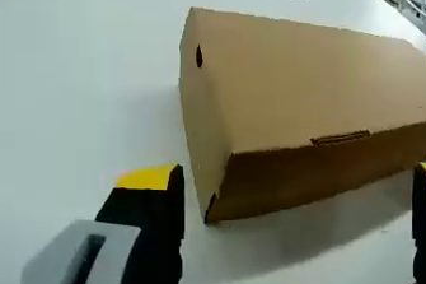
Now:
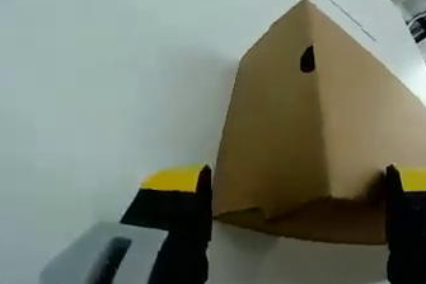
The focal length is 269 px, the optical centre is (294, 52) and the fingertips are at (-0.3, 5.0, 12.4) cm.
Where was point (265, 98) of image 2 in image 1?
[200, 100]
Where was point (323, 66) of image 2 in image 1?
[213, 56]
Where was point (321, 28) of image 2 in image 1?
[209, 24]
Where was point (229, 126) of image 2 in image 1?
[188, 132]
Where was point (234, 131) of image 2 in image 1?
[191, 134]
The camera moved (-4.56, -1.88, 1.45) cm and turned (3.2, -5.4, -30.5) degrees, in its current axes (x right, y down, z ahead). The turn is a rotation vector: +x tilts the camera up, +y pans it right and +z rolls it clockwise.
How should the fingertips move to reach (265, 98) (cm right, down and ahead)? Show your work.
Match in image 1: (200, 100)
Lens distortion: too large to triangulate
Depth by eye ≈ 16.7 cm
Right of the camera = (x − centre x) × depth ÷ focal length = (265 − 294) × 16.7 ÷ 269 = -1.8 cm
Down from the camera = (y − centre y) × depth ÷ focal length = (98 − 52) × 16.7 ÷ 269 = 2.9 cm
Offset = (right, down, depth) − fingertips = (-1.8, 2.9, 16.7) − (-0.3, 5.0, 12.4) = (-1.5, -2.1, 4.3) cm
Between the fingers? no
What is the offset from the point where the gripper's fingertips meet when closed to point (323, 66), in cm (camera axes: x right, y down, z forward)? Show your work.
Match in image 1: (213, 56)
Lens distortion: small
Corrected for the turn = (213, 56) rotated by (-3.2, 5.4, 30.5) degrees = (244, 36)
Shift in x = 244 − 323 = -79 px
Pixels from centre = 244 − 294 = -50 px
Depth = (focal length × move right − pixels from centre × move ahead) ÷ shift = (269 × (-4.56) − (-50) × 1.45) ÷ (-79) = (-1226.64 − (-72.5)) ÷ (-79) = -1154.14 ÷ (-79) = 14.6 cm
Right of the camera = (x − centre x) × depth ÷ focal length = (323 − 294) × 14.6 ÷ 269 = 1.6 cm
Down from the camera = (y − centre y) × depth ÷ focal length = (66 − 52) × 14.6 ÷ 269 = 0.8 cm
Offset = (right, down, depth) − fingertips = (1.6, 0.8, 14.6) − (-0.3, 5.0, 12.4) = (1.9, -4.2, 2.2) cm
Between the fingers? no
